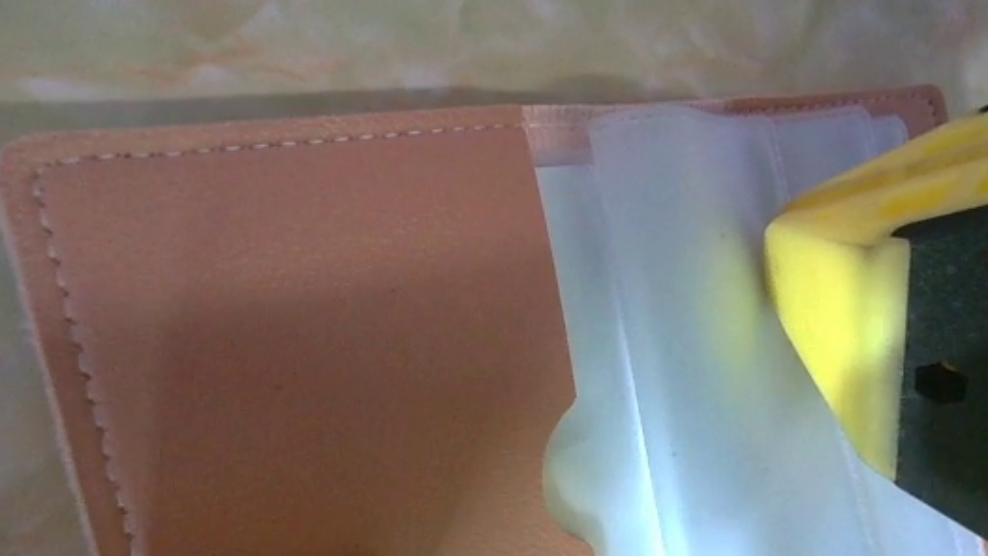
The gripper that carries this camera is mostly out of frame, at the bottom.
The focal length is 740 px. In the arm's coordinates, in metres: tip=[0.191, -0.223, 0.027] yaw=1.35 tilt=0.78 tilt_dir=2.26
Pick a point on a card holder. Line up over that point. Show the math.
Card holder: at (292, 361)
Going straight down, the gripper lands at: (552, 534)
Error right in the picture ≈ -0.036 m
Error up in the picture ≈ 0.025 m
Picture right, in the arm's axes = (cos(yaw), sin(yaw)) = (cos(1.35), sin(1.35)) = (0.219, 0.976)
Picture up, in the arm's axes = (-sin(yaw), cos(yaw)) = (-0.976, 0.219)
Move = error right * picture right + error up * picture up = -0.036 * (0.219, 0.976) + 0.025 * (-0.976, 0.219) = (-0.032, -0.030) m
Target = tip + move = (0.191, -0.223) + (-0.032, -0.030) = (0.159, -0.253) m
Length of the move = sqrt((-0.032)^2 + (-0.030)^2) = 0.044 m
Lined up before moving (within 0.02 m)? 0.044 >= 0.02, so no
